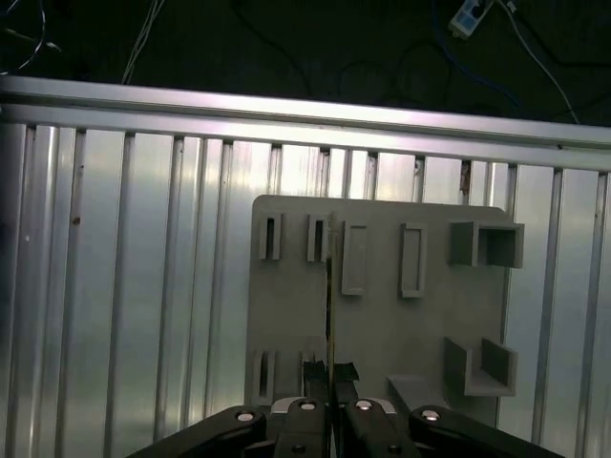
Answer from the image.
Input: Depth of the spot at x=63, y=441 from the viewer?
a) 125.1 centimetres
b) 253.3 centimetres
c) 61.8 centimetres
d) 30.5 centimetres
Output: d
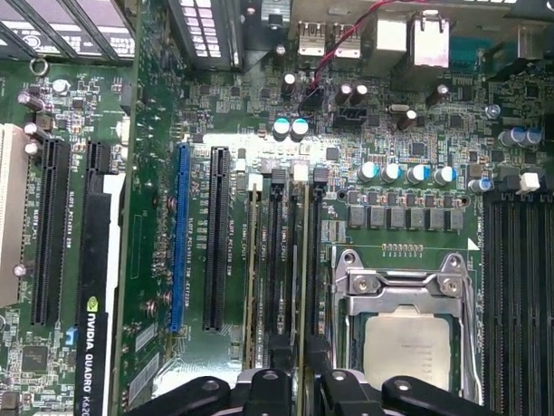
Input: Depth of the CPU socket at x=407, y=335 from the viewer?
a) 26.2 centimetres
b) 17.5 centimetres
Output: b
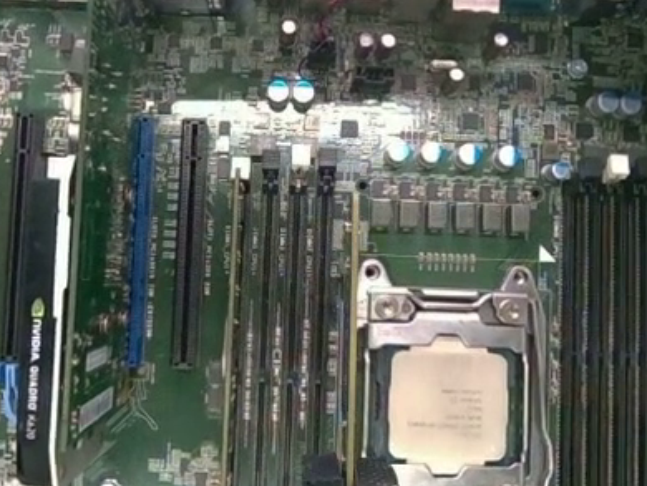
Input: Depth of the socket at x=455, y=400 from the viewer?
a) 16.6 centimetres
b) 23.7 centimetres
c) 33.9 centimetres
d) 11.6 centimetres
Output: b
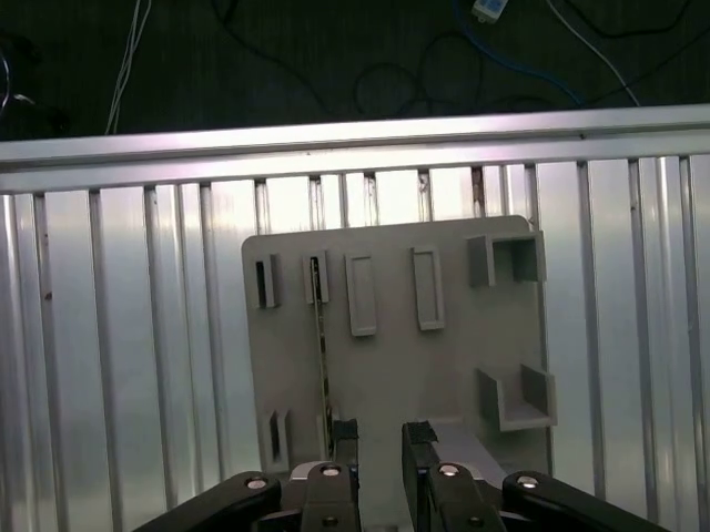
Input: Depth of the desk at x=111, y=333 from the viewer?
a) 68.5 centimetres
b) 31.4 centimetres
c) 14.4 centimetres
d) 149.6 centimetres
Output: b
